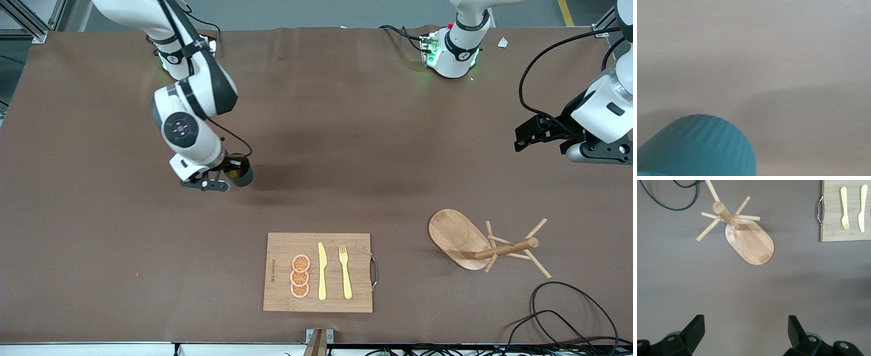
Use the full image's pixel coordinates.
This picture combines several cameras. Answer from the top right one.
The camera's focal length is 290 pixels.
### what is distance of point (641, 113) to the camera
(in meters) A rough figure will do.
0.29 m

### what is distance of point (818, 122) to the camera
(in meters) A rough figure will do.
0.30 m

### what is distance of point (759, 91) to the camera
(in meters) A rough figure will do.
0.29 m

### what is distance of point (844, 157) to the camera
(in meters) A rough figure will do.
0.31 m

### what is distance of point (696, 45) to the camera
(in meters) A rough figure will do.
0.28 m

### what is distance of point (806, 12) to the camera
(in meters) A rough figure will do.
0.28 m

